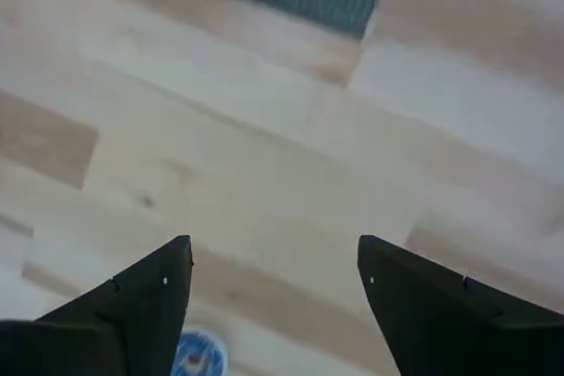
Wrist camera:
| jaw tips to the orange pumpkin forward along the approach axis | orange pumpkin not visible |
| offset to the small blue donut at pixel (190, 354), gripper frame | left: 49 mm, down: 142 mm and forward: 93 mm |
